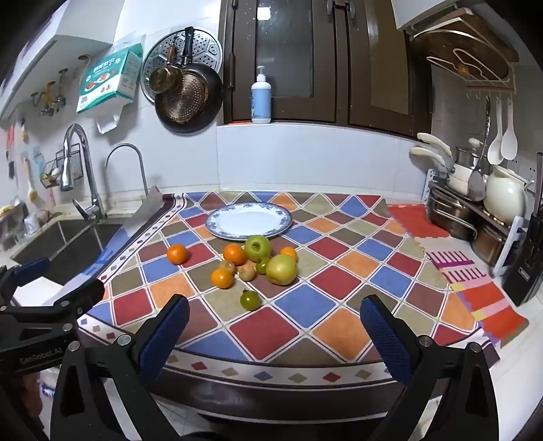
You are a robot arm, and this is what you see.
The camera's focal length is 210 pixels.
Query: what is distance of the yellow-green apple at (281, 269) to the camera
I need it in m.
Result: 0.318 metres
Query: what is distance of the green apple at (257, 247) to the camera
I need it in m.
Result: 0.374 metres
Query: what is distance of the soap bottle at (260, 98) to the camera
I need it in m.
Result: 0.520 metres
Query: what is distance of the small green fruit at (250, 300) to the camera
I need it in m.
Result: 0.281 metres
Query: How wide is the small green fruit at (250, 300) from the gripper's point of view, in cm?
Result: 3.1 centimetres
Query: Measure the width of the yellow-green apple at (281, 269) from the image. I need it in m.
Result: 0.051 metres
